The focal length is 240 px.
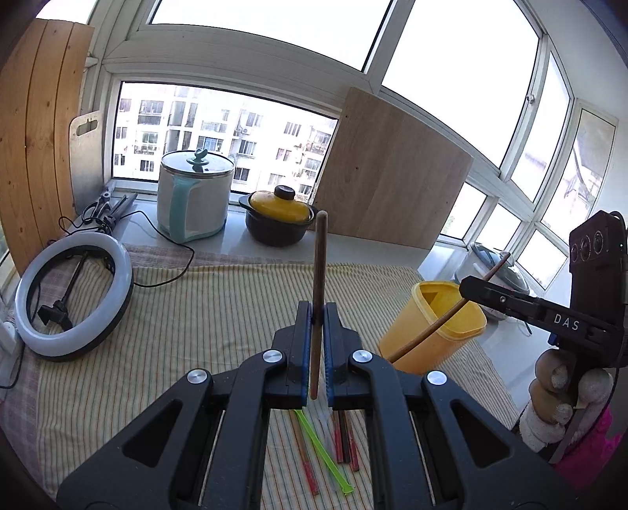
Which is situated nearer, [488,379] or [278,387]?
[278,387]

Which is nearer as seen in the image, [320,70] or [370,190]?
[320,70]

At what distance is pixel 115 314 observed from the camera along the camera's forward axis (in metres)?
0.220

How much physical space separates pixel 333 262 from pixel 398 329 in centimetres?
26.6

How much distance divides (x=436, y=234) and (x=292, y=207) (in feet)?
2.025

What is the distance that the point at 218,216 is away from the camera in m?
0.486

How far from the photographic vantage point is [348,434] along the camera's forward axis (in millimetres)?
241

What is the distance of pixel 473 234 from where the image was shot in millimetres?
1080

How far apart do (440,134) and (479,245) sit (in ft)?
1.285

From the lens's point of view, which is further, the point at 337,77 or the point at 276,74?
the point at 337,77

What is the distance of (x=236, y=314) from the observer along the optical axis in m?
0.355

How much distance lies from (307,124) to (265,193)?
9.74 inches

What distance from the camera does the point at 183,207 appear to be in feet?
1.233

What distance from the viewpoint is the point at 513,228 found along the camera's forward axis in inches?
50.85

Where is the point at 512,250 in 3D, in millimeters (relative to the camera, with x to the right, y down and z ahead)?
(1479, 17, 1361)

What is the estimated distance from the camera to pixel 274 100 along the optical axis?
53.1 centimetres

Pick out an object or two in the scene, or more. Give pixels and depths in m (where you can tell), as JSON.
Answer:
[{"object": "green stick", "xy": [322, 455], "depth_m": 0.208}, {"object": "brown chopstick", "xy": [319, 274]}]

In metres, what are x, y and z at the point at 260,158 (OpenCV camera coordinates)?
(-0.152, -0.251, 0.637)
